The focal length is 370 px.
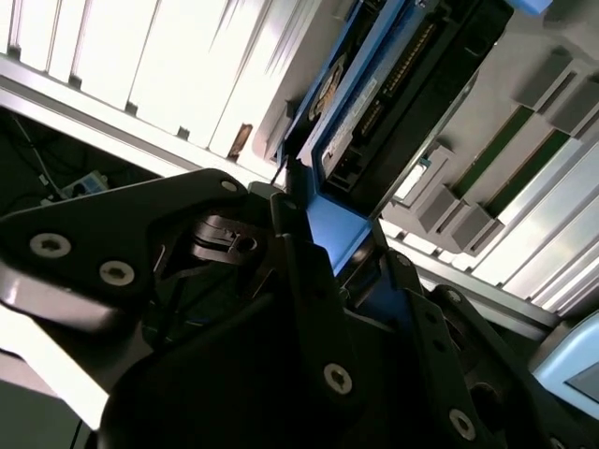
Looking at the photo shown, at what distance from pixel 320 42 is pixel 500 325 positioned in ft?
1.102

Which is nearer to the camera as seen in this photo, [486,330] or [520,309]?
[486,330]

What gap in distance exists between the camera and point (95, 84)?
0.257m

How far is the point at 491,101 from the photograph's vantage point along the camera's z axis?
26.0cm

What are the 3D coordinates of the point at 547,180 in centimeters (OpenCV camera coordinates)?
(20.4, -3.5, 29.9)

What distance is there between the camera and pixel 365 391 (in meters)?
0.064

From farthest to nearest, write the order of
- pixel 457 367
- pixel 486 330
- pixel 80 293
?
pixel 486 330 → pixel 457 367 → pixel 80 293

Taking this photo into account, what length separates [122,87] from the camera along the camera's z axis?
0.848ft

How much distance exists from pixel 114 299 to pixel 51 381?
1.8 cm

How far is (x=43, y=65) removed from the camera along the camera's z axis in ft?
0.819

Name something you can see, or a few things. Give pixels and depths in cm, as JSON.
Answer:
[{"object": "disk", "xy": [376, 91], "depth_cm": 11.6}]

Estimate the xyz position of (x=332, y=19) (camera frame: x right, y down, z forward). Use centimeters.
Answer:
(2.2, -13.1, 23.6)

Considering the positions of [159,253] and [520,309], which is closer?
[159,253]

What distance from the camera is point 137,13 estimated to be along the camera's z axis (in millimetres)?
236

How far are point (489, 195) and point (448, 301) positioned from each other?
217mm

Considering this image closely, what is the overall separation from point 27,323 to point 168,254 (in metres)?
0.038

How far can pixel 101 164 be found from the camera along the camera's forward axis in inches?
44.78

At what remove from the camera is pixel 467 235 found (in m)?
0.298
